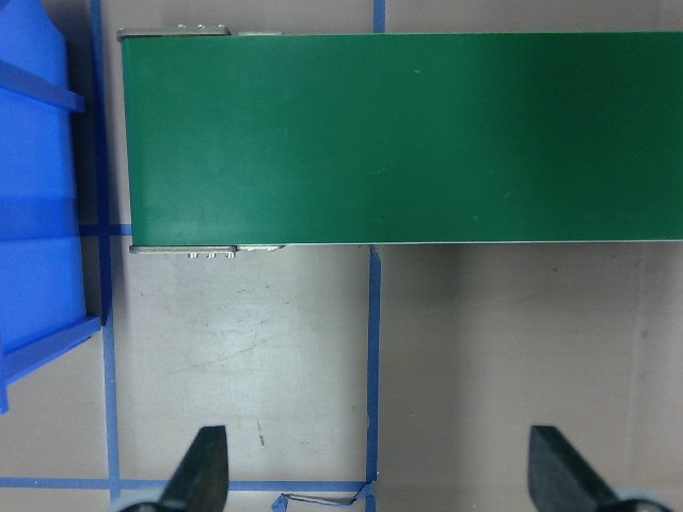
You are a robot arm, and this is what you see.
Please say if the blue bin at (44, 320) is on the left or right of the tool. Left
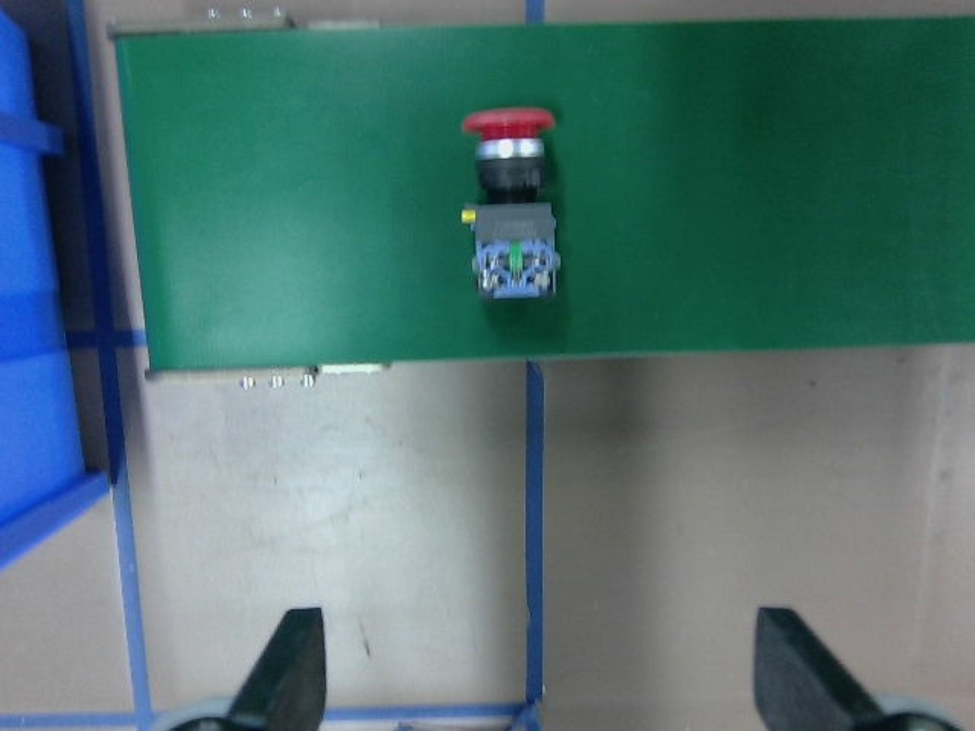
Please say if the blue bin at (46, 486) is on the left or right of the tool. Left
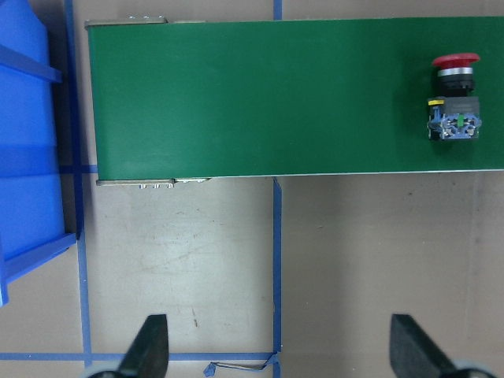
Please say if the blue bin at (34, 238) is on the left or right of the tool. Left
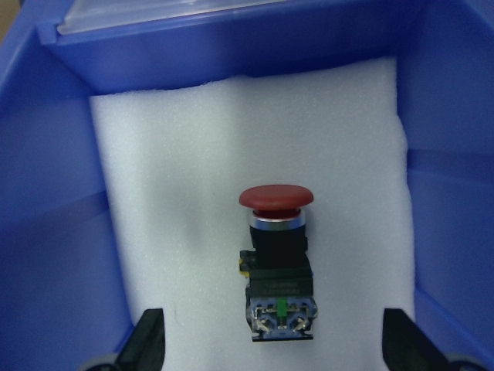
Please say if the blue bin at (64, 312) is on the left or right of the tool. Left
